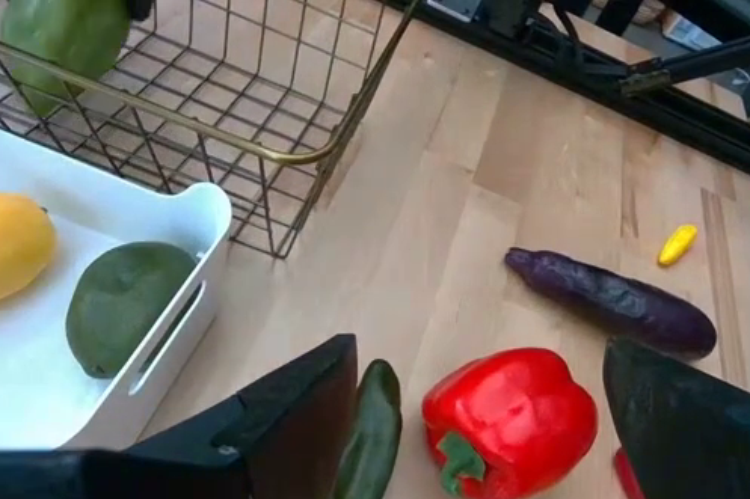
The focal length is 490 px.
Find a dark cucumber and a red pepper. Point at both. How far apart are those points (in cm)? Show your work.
Dark cucumber: at (365, 440), depth ≈ 24.1 cm
Red pepper: at (513, 419), depth ≈ 23.3 cm
Offset across the image ≈ 7.3 cm
Depth offset = 24.1 − 23.3 = 0.8 cm
Total distance = √(offset across the image² + depth offset²) = √(7.3² + 0.8²) = 7.3 cm
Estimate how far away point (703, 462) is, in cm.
7.2
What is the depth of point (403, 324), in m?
0.318
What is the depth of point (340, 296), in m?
0.314
